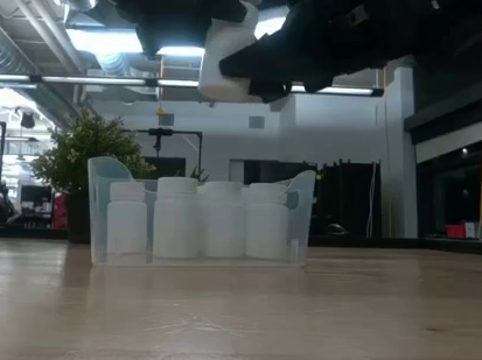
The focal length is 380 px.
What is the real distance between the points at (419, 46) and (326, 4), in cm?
10.3
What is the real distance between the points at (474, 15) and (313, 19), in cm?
16.8
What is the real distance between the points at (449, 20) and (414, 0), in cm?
5.3
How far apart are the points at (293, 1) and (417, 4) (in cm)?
10.1
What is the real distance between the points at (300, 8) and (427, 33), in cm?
13.2
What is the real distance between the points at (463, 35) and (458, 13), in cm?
2.9
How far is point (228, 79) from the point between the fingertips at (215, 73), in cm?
2.3
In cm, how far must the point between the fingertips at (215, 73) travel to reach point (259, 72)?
3.8
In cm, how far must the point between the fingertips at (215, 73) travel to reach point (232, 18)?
4.3
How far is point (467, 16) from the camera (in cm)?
33.0
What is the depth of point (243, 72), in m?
0.287
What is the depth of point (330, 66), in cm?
27.2
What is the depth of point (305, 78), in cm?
28.8
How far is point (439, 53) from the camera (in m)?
0.336
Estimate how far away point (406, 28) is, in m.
0.316
